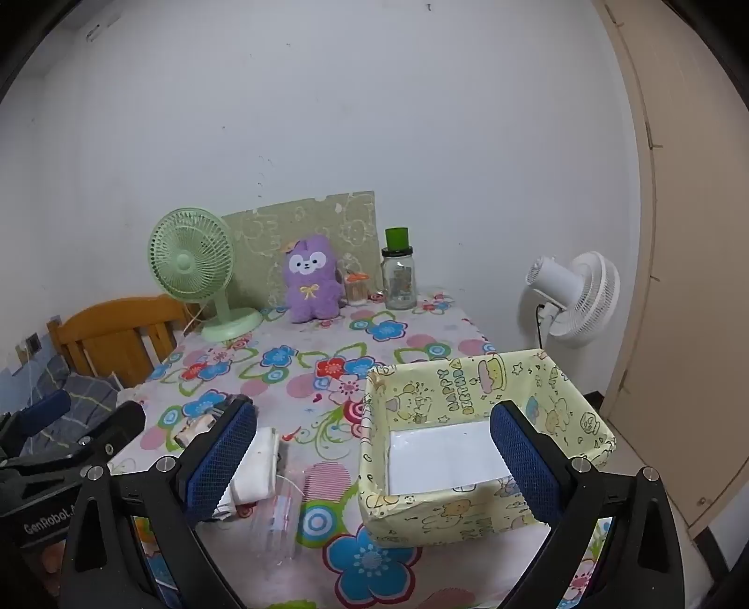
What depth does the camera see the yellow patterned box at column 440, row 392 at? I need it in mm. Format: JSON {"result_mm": 289}
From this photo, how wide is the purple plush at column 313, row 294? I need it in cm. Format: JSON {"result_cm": 12.3}
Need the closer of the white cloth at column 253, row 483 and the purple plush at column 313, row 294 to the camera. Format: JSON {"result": "white cloth"}
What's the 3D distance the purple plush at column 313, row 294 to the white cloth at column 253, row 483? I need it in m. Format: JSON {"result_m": 0.470}
